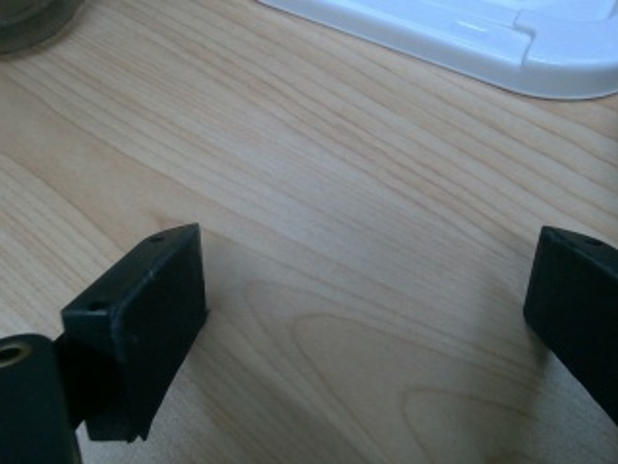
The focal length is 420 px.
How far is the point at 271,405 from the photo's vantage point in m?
0.09

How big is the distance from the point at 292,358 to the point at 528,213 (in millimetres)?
74

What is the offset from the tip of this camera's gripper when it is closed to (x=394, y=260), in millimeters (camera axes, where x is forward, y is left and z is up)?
(-5, -9, -1)

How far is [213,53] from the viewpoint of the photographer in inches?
5.76

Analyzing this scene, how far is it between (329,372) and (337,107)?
0.264 ft

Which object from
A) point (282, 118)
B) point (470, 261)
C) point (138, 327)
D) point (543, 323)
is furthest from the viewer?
point (282, 118)

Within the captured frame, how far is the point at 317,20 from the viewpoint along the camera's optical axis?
152mm

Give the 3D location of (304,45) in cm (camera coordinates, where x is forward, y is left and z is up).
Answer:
(14.7, 0.2, 6.5)

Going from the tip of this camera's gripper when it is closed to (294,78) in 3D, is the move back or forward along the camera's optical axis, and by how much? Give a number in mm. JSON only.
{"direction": "forward", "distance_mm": 27}

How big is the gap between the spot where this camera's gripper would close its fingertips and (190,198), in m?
0.05

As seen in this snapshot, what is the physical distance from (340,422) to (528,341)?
48mm

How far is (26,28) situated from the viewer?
0.509ft

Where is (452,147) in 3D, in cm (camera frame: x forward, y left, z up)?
(12.3, -4.3, 2.5)

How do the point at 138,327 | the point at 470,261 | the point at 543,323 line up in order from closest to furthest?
the point at 138,327 < the point at 543,323 < the point at 470,261

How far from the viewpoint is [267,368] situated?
9.6 cm

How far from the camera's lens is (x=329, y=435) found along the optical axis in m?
0.09

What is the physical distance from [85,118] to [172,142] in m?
0.03

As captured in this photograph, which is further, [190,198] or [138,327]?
[190,198]

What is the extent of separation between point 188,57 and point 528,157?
0.12m

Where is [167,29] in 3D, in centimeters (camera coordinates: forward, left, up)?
(15.3, 5.1, 7.3)

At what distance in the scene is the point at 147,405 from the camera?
0.07 metres

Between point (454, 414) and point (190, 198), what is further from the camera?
point (190, 198)

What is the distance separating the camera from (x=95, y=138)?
0.13 m

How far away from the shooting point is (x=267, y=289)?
0.344 feet

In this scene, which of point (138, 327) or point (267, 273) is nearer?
point (138, 327)

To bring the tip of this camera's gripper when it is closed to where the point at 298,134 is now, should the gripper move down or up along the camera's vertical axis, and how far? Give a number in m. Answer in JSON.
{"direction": "up", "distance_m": 0.036}

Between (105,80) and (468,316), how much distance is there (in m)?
0.14
